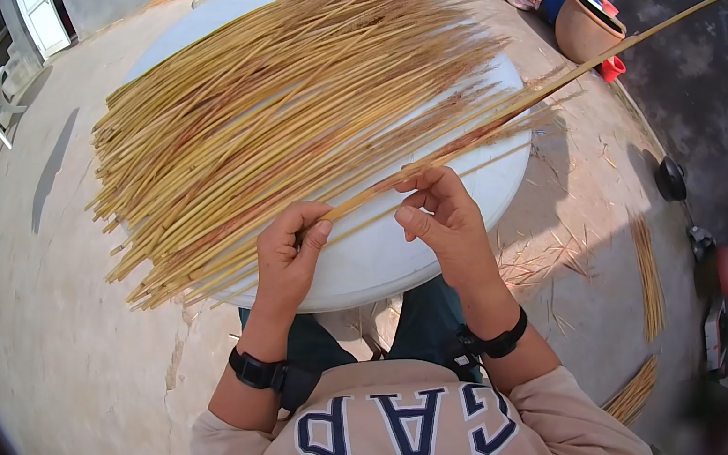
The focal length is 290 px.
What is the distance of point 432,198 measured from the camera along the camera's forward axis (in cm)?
28.8

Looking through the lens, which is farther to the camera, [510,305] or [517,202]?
[517,202]

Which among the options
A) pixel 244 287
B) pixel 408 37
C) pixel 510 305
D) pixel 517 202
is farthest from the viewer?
pixel 517 202

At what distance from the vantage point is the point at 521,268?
3.592 feet

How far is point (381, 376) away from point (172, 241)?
349mm

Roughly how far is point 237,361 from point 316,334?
295 millimetres

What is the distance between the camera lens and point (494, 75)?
474 millimetres

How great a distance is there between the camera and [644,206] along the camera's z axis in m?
1.391

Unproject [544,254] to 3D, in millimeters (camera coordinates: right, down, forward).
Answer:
(822, 141, 1131)

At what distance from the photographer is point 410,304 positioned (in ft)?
1.898

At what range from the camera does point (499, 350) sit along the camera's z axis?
0.279m

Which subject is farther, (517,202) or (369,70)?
(517,202)

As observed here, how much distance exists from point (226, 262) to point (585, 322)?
4.803 ft

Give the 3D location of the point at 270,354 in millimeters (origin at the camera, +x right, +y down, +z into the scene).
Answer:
(-99, 135, 271)

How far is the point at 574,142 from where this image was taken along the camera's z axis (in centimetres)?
145.8

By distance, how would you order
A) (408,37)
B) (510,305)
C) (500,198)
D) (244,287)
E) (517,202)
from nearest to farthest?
1. (510,305)
2. (244,287)
3. (500,198)
4. (408,37)
5. (517,202)

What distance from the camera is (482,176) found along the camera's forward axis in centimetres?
40.3

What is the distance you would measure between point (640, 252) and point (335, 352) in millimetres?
1904

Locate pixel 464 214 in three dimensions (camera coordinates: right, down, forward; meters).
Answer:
(0.089, -0.011, 0.244)

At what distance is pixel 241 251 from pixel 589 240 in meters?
1.609

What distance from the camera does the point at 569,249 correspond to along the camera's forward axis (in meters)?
1.168

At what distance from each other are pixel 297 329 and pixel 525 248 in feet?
3.415
